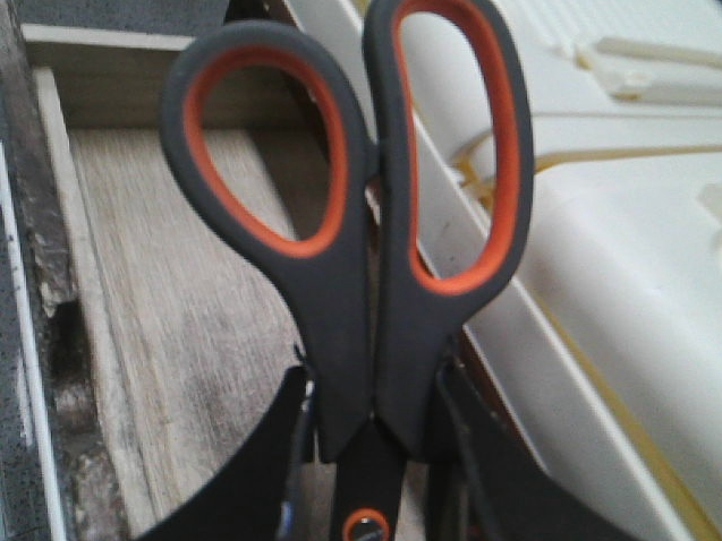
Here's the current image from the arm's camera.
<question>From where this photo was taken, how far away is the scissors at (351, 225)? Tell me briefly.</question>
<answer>About 10.0 centimetres from the camera.</answer>
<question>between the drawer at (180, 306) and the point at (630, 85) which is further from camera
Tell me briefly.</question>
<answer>The drawer at (180, 306) is the farther one.</answer>
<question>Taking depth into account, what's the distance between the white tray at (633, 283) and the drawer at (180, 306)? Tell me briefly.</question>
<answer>Close to 16.5 centimetres.</answer>
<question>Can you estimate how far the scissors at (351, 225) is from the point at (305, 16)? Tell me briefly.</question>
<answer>15.5 centimetres or so.</answer>
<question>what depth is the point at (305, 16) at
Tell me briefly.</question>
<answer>The camera is 22.2 centimetres from the point at (305, 16).</answer>
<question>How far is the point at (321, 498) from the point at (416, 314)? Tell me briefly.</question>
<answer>approx 4.1 centimetres</answer>
